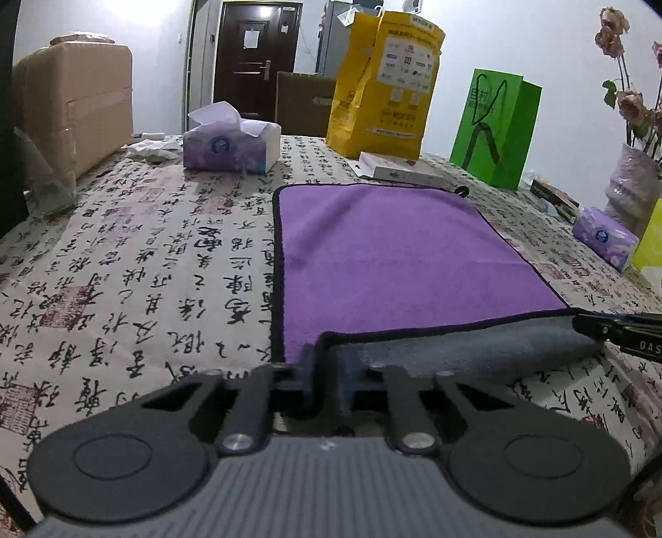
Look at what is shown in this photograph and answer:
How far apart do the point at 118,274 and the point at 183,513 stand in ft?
0.754

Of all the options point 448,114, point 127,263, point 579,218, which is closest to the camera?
point 127,263

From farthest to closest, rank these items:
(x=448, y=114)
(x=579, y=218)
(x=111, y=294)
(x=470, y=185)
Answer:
(x=448, y=114) → (x=470, y=185) → (x=579, y=218) → (x=111, y=294)

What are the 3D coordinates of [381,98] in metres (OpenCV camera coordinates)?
(0.093, -0.319, 0.483)

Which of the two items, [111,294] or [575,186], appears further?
[575,186]

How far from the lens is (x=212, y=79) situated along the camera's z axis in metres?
3.628

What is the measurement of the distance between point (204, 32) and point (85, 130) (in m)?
4.086

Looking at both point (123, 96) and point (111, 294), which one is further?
point (123, 96)

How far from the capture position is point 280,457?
5.3 cm

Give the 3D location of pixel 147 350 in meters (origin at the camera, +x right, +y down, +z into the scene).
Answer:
(-0.109, 0.045, 0.160)

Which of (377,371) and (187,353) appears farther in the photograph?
(187,353)

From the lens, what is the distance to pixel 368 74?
1.549ft

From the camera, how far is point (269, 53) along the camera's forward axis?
3.548 m

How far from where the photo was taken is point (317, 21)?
3312 mm

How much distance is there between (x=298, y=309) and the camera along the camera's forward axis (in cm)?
20.4

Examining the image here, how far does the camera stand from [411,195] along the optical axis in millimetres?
412

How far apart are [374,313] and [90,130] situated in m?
0.510

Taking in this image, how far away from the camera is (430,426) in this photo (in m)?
0.063

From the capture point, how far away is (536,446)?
0.158 ft

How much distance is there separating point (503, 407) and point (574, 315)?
0.771 ft

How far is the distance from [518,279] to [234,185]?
14.02 inches

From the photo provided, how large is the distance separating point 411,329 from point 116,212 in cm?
33.0

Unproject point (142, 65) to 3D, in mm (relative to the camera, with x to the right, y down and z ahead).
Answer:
(-1579, -1785, 1796)
